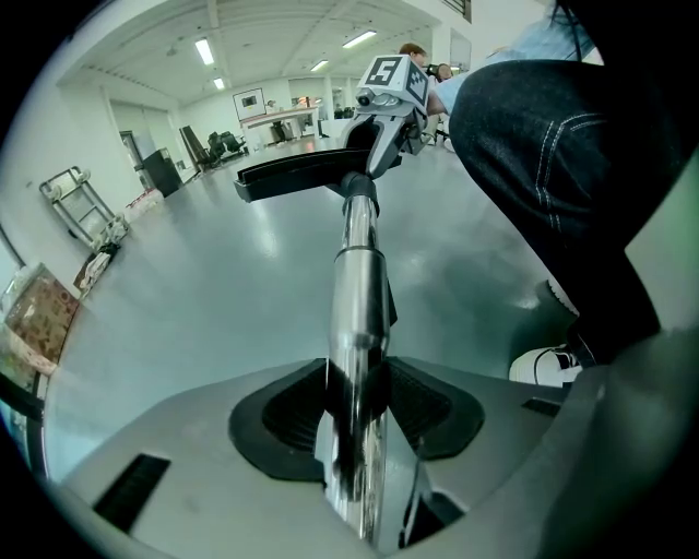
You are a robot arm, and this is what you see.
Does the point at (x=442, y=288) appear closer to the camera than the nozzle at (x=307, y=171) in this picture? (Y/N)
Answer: N
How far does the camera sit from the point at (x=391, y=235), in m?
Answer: 0.328 metres
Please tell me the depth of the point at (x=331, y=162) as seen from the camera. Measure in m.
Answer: 0.184 metres
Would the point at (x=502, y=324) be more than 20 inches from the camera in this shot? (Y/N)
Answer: N
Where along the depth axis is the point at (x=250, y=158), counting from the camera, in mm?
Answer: 1398 millimetres
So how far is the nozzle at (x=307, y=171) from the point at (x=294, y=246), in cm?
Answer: 17.7 centimetres
